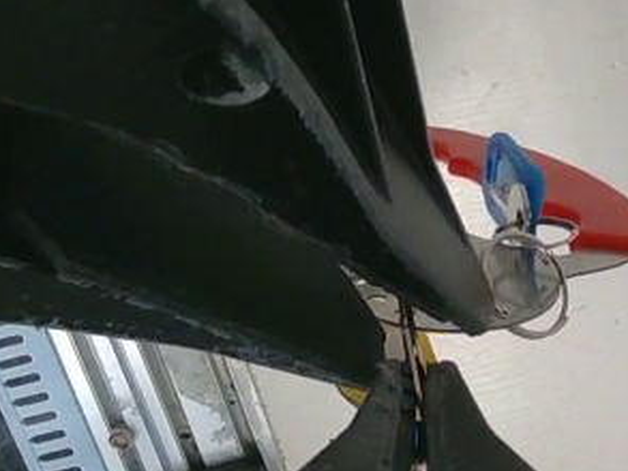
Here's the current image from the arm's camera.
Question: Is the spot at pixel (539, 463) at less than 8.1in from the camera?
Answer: no

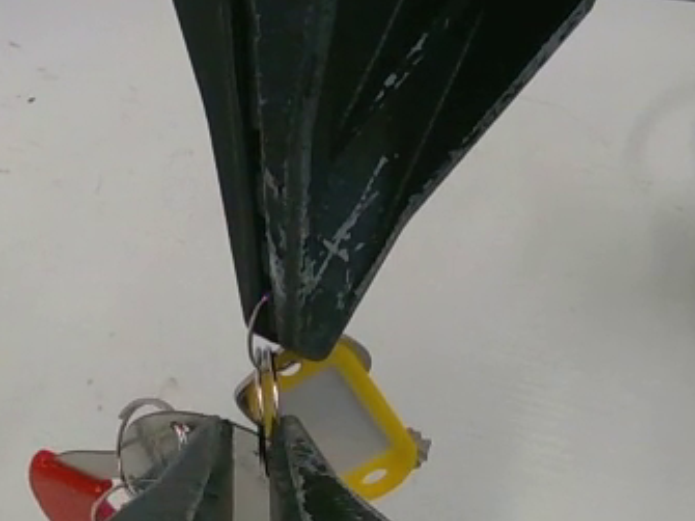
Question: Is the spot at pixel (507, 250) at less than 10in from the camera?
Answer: no

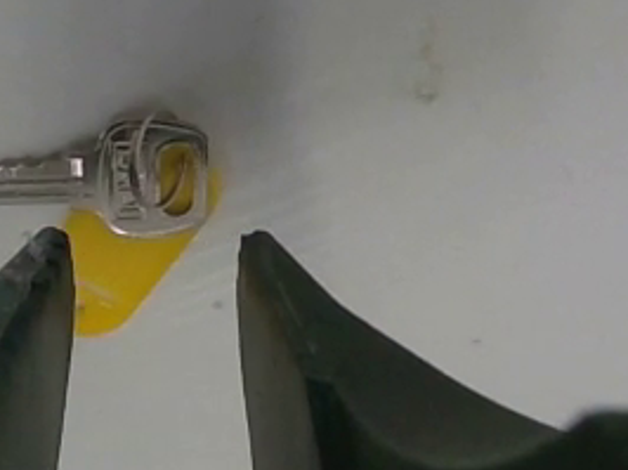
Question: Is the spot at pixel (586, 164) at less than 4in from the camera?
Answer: no

